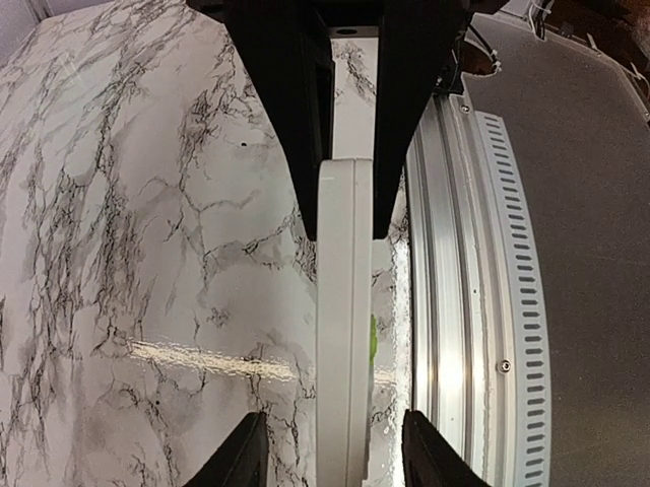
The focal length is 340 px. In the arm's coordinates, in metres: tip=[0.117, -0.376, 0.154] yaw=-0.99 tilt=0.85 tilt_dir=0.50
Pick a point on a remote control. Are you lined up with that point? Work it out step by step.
Remote control: pixel (342, 324)
Spot straight below the gripper: (334, 428)
Error right in the image ≈ 0.001 m
Error up in the image ≈ 0.029 m
Image right, in the arm's axes = (cos(yaw), sin(yaw)) = (cos(-0.99), sin(-0.99)) = (0.549, -0.836)
Image up, in the arm's axes = (-sin(yaw), cos(yaw)) = (0.836, 0.549)
Move = error right * image right + error up * image up = 0.001 * (0.549, -0.836) + 0.029 * (0.836, 0.549) = (0.025, 0.015) m
Target = tip + move = (0.117, -0.376) + (0.025, 0.015) = (0.142, -0.361) m
Length of the move = sqrt(0.025^2 + 0.015^2) = 0.029 m
Lined up (within 0.02 m)? 0.029 >= 0.02, so no
